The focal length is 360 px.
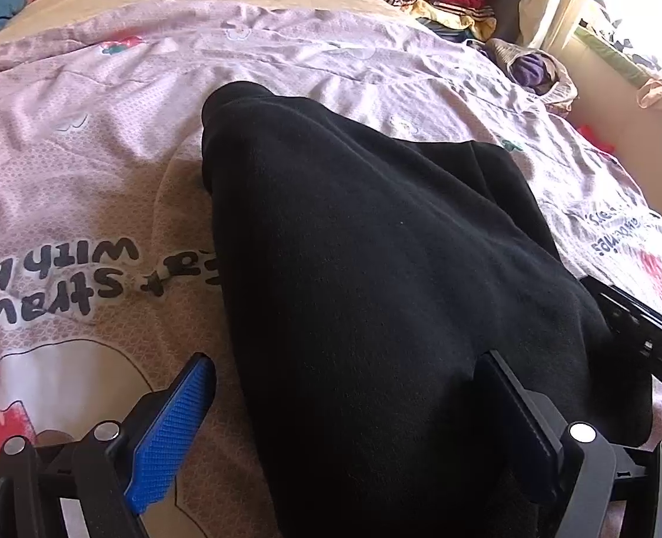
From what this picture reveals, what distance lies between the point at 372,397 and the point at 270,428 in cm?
3.2

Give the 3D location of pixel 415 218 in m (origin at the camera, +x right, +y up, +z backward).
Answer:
(0.034, 0.020, -0.144)

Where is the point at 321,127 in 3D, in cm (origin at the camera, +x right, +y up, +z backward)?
(-0.5, 6.7, -16.3)

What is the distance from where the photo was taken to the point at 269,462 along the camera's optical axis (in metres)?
0.097

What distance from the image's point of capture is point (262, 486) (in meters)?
0.118

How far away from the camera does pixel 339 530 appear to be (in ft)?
0.262

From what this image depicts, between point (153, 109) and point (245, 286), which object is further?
point (153, 109)

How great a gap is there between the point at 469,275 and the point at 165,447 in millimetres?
121

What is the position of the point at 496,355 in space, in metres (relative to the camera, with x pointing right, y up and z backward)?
(0.052, -0.027, -0.103)

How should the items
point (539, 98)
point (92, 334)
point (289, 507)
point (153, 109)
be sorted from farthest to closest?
1. point (539, 98)
2. point (153, 109)
3. point (92, 334)
4. point (289, 507)

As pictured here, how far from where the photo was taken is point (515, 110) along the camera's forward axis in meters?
0.453

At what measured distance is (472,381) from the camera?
0.107 m

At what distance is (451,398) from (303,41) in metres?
0.481

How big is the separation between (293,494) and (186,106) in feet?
0.930

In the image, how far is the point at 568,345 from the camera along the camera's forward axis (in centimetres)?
12.9

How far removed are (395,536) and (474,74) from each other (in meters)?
0.620

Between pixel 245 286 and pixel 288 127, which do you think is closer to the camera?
pixel 245 286

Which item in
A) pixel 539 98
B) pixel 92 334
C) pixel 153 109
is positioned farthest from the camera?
pixel 539 98

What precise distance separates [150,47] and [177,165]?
0.834ft

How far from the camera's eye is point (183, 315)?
0.504 ft

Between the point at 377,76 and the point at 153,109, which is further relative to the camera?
the point at 377,76

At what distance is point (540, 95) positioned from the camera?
3.857ft

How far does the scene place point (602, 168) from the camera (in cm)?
42.5
